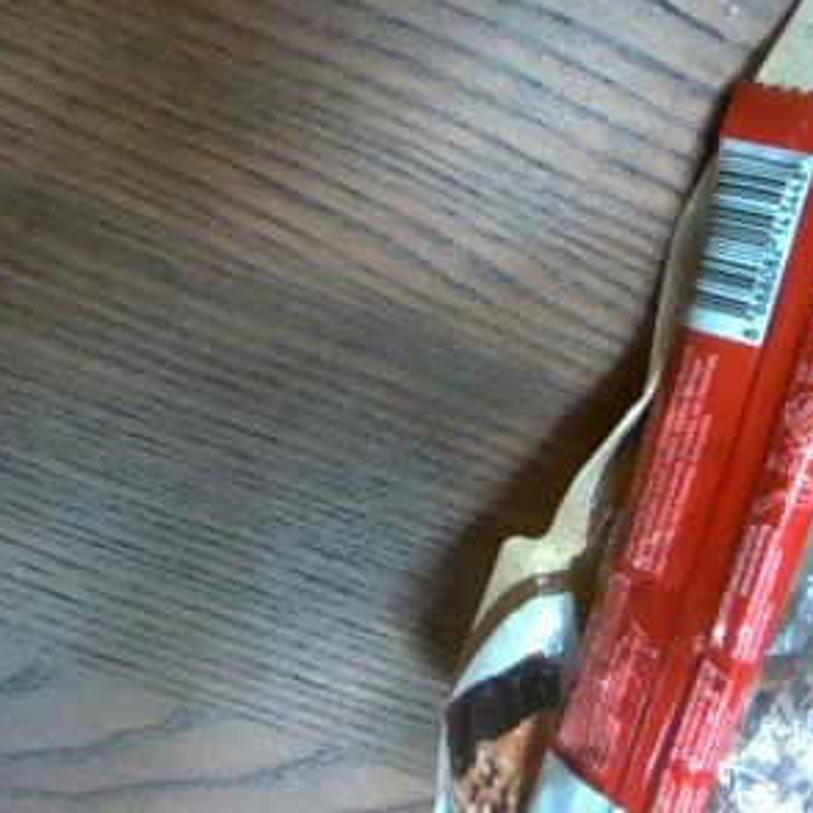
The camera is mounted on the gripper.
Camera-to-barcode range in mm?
It's about 148mm away.
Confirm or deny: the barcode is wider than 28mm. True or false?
false
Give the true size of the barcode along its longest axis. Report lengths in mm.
I'd say 32mm.
